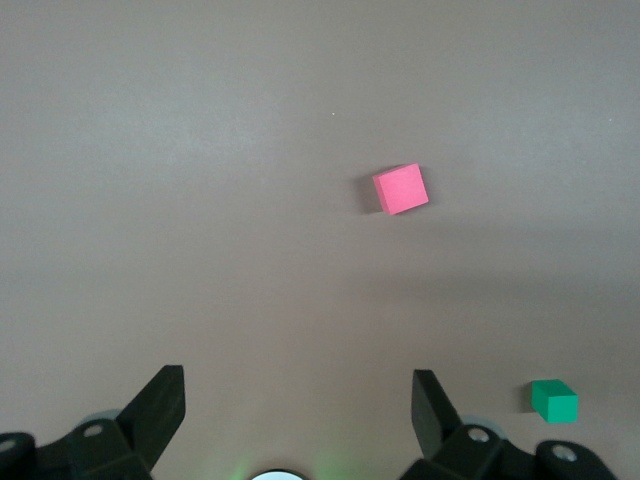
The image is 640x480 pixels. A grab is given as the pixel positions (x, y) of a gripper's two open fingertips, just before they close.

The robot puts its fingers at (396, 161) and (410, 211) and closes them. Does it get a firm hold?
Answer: Yes

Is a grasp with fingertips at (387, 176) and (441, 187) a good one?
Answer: No

